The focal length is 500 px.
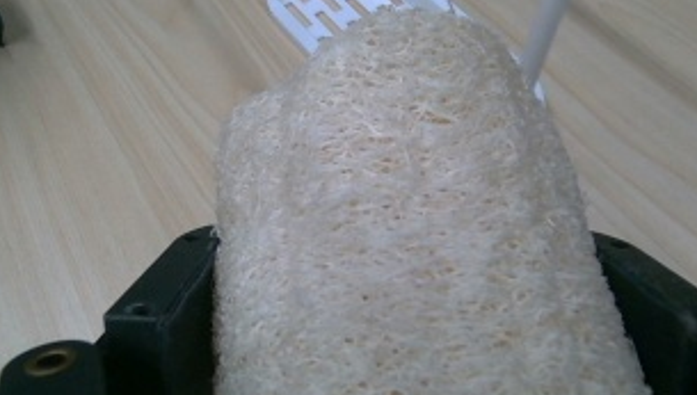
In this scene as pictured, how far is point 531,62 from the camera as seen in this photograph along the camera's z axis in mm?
159

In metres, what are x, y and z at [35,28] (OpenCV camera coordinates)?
(-0.171, -0.092, 0.274)

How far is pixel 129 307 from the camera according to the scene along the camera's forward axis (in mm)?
68

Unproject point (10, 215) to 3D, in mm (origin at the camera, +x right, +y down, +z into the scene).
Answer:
(-147, 8, 214)

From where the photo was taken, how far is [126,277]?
0.195 metres

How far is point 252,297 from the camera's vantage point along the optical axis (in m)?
0.071

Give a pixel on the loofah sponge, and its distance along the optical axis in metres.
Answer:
(414, 288), 0.063 metres

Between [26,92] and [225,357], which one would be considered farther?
[26,92]

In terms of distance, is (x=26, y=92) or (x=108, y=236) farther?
(x=26, y=92)

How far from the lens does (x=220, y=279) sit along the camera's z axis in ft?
0.258

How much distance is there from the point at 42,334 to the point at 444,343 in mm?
183

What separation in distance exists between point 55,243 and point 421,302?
0.194m

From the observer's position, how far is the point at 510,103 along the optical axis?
80 mm

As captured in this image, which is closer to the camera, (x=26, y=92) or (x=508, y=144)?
(x=508, y=144)

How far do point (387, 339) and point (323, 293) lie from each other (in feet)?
0.035

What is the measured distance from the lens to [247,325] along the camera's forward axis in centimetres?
6.9

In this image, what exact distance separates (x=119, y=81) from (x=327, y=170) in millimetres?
214

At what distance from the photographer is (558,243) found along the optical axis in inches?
2.80
